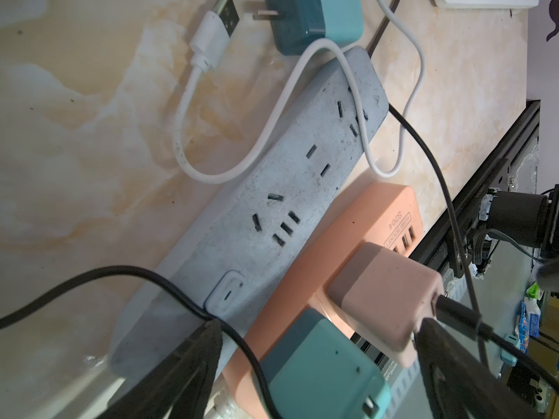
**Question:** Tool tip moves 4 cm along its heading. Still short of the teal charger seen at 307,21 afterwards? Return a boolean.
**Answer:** true

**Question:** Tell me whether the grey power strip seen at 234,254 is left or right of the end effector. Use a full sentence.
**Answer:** To grasp the grey power strip seen at 234,254, the jaws have to slide left.

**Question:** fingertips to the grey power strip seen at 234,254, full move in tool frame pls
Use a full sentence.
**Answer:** The gripper should go 3.3 cm left, 2.7 cm up and 1.5 cm forward.

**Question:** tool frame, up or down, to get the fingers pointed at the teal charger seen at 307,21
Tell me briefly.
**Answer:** Shift up.

